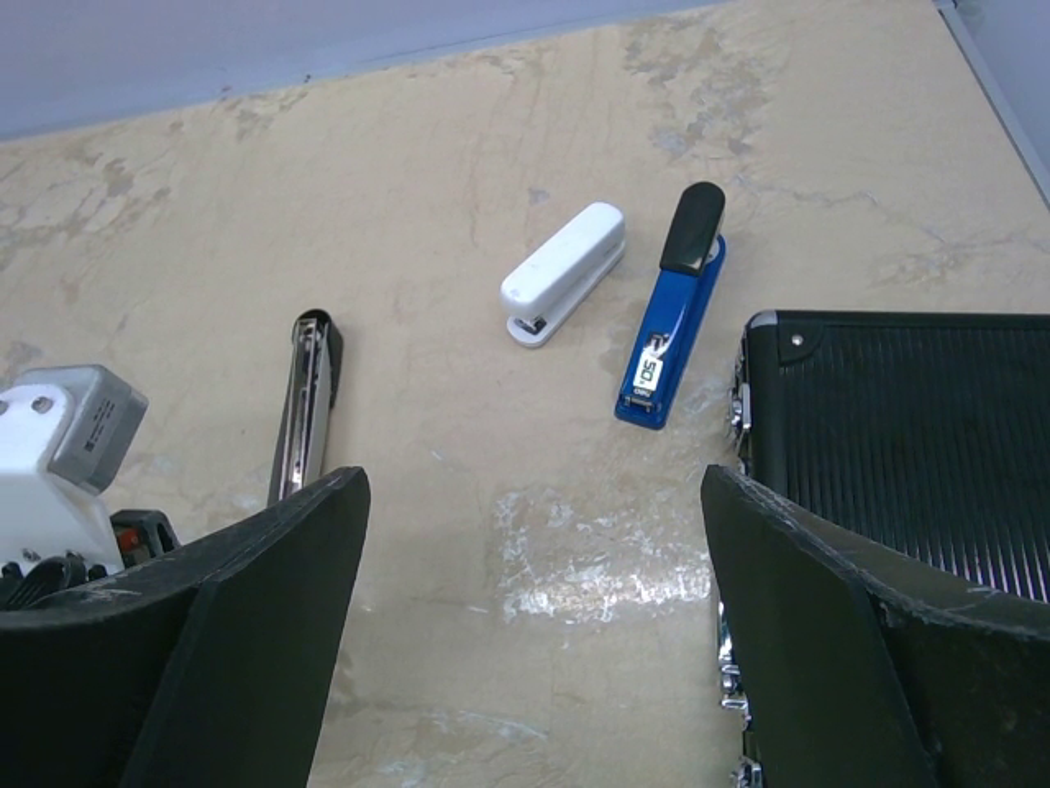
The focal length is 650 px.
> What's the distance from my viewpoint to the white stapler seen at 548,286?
40 cm
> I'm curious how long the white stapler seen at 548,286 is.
11 cm
